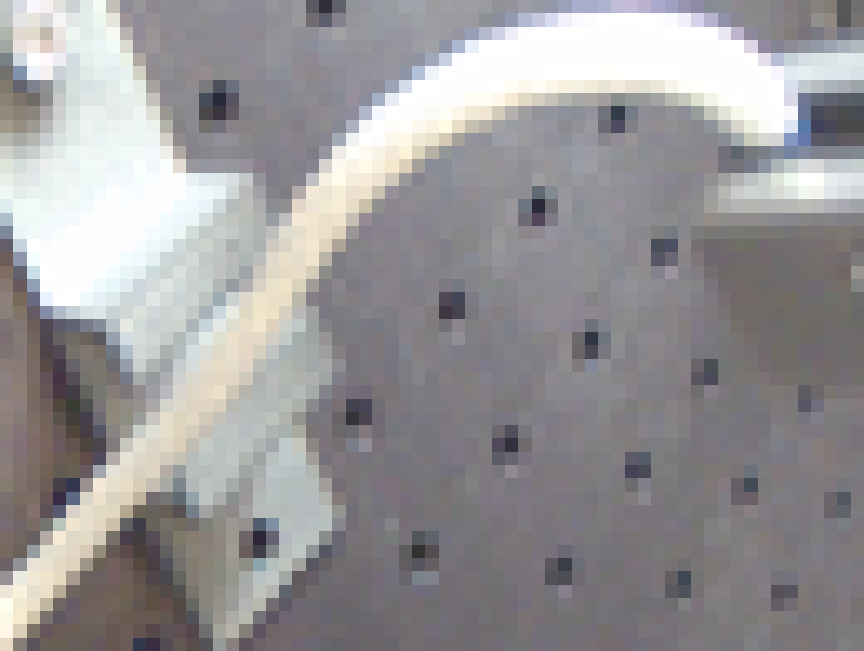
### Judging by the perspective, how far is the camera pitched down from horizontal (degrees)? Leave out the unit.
54

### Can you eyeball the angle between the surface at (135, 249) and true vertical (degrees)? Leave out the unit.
2

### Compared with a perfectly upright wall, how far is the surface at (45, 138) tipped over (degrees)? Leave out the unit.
90

